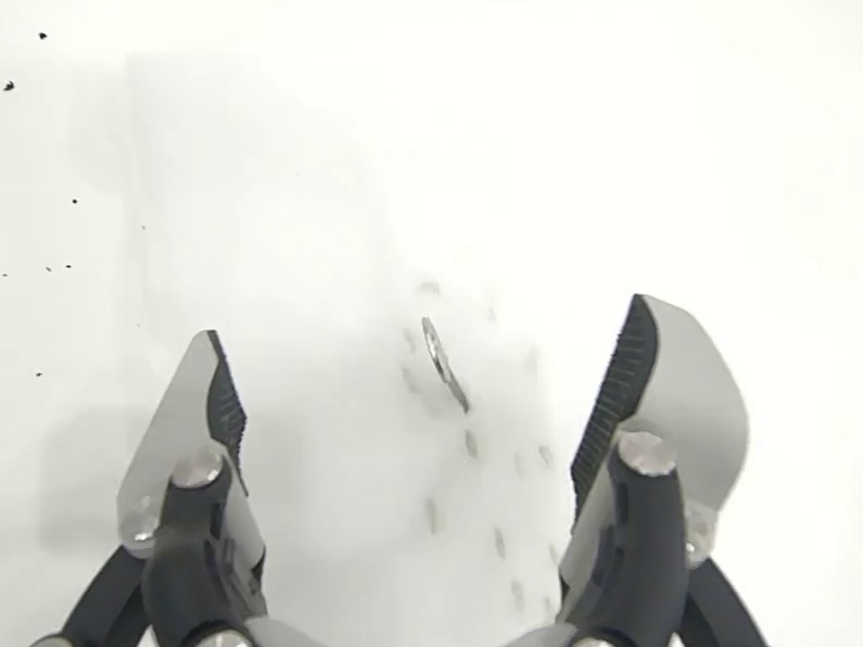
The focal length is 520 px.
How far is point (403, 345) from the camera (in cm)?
15.7
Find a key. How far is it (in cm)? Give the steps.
Position in the image: (446, 368)
Opposite edges: (421, 318), (464, 412)
Span in the image = √((464 − 421)² + (412 − 318)²) = 103 px
Physical span ≈ 3.1 cm
Distance from the camera = focal length × physical span ÷ span in the image = 520 × 3.1 ÷ 103 = 15.7 cm
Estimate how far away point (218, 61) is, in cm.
17.0
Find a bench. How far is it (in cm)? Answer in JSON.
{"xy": [667, 47], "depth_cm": 19.9}
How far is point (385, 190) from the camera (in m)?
0.17
